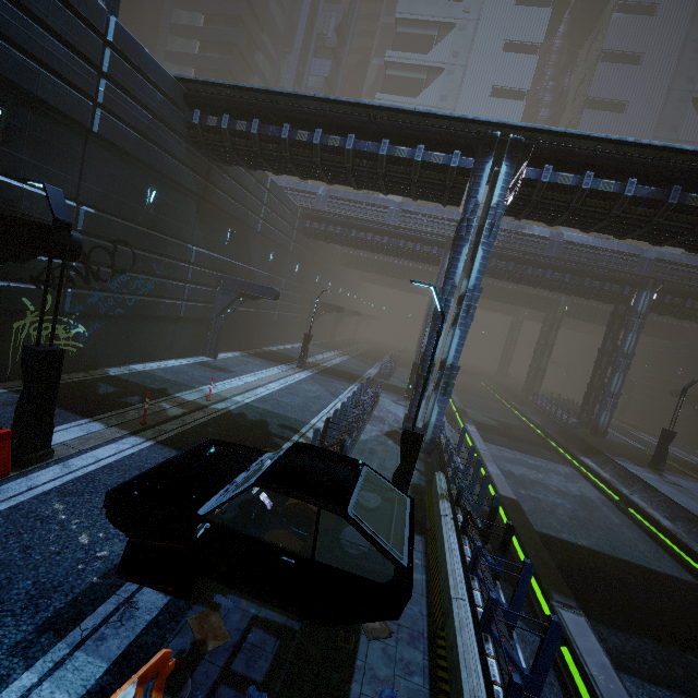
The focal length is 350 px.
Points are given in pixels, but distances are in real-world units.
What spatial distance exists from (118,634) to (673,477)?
26667 mm

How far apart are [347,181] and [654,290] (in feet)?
78.5

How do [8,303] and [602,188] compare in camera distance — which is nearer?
[8,303]

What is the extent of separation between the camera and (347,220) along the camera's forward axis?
93.0ft

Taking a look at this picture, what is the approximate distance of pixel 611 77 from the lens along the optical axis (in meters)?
45.9

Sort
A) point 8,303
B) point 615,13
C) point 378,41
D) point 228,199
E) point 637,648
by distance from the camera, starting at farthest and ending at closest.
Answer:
1. point 378,41
2. point 615,13
3. point 228,199
4. point 8,303
5. point 637,648

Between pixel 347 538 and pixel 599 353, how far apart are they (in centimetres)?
3100

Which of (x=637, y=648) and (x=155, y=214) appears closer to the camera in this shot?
(x=637, y=648)

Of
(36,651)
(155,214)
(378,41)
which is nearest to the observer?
(36,651)

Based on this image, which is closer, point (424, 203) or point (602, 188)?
point (602, 188)

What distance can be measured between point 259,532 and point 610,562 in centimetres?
1224

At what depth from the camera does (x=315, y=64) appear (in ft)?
159

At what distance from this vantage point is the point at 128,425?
993 centimetres

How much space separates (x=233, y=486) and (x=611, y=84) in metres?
65.9

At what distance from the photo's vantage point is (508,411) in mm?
34281

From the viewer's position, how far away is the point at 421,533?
8289 millimetres

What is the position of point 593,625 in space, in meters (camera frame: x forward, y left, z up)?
(8.26, -5.79, -6.54)

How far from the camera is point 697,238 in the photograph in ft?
40.7

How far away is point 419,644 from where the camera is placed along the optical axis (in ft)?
17.7

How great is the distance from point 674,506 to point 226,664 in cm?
1969

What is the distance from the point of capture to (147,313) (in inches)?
615

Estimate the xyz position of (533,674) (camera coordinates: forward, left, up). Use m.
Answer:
(4.87, -2.58, -4.54)

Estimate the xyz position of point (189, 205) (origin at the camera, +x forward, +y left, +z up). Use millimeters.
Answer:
(16656, 7625, 6845)
